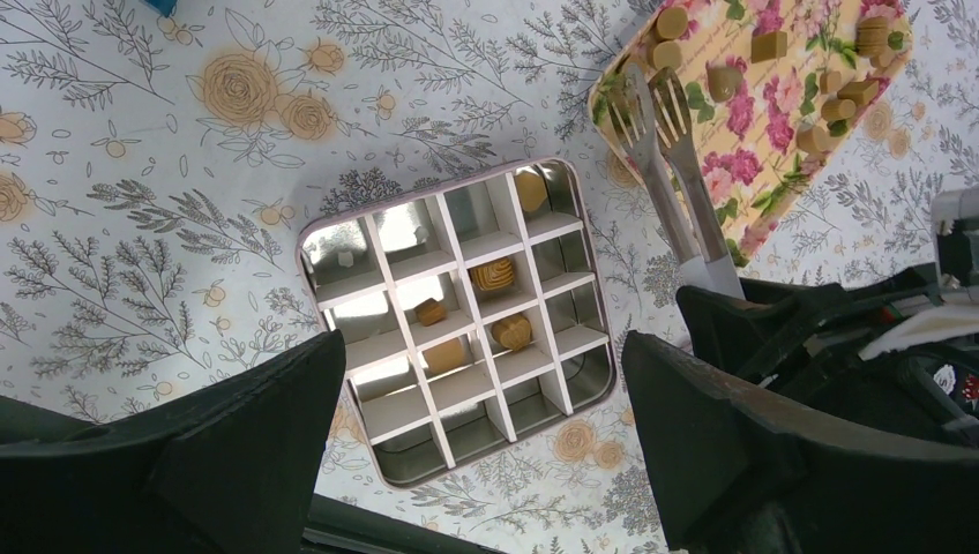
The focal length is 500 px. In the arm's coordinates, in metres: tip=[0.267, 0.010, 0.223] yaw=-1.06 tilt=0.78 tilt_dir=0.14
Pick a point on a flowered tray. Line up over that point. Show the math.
Flowered tray: at (760, 172)
Going straight down, the gripper lands at: (395, 271)
Offset right in the picture: about 0.329 m
Offset up in the picture: about 0.070 m
Picture right, in the arm's axes = (cos(yaw), sin(yaw)) = (cos(-1.06), sin(-1.06)) = (0.489, -0.872)
Picture up, in the arm's axes = (-sin(yaw), cos(yaw)) = (0.872, 0.489)
Move = offset right * picture right + offset up * picture up = 0.329 * (0.489, -0.872) + 0.070 * (0.872, 0.489) = (0.222, -0.253) m
Goal = tip + move = (0.267, 0.010) + (0.222, -0.253) = (0.489, -0.243) m
Distance to move = sqrt(0.222^2 + (-0.253)^2) = 0.337 m
Lined up already (within 0.02 m)? 0.337 >= 0.02, so no
